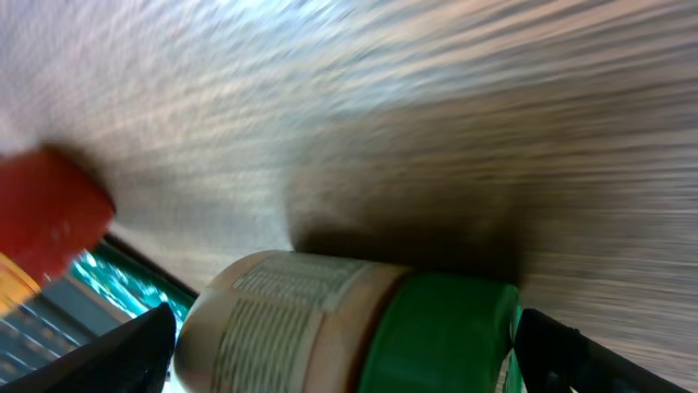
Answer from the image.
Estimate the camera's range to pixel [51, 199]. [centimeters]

16.6 centimeters.

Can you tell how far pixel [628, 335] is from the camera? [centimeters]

9.2 centimeters.

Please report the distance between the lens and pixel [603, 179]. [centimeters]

6.8 centimeters.

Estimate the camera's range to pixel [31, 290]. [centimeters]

16.6 centimeters.

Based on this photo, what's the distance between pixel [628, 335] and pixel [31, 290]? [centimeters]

23.5 centimeters.

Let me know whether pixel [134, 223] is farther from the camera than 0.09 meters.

Yes.

